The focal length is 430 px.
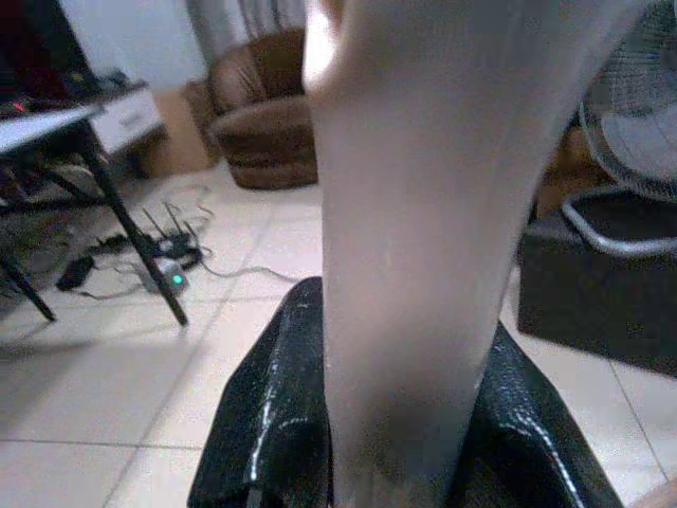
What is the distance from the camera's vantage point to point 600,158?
0.728 meters

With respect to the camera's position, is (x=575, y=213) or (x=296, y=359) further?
(x=575, y=213)

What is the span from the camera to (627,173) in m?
0.731

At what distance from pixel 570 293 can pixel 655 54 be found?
17.78 inches

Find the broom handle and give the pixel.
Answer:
(407, 243)

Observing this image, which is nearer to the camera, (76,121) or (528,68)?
(528,68)

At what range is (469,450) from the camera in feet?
0.200

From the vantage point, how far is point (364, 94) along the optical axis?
0.158ft

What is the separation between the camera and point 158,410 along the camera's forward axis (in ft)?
3.345

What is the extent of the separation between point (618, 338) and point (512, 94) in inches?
40.00

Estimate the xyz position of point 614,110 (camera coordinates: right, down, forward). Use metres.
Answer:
(0.447, -0.234, 0.699)

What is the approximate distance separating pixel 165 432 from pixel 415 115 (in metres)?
1.083

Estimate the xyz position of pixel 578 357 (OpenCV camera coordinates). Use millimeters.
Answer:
(519, 228, 938)

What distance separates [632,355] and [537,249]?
0.296 m

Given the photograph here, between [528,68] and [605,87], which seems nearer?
[528,68]

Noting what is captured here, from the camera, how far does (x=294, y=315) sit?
72mm

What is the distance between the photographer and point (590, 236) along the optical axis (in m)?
0.786

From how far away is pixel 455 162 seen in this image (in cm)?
4.8
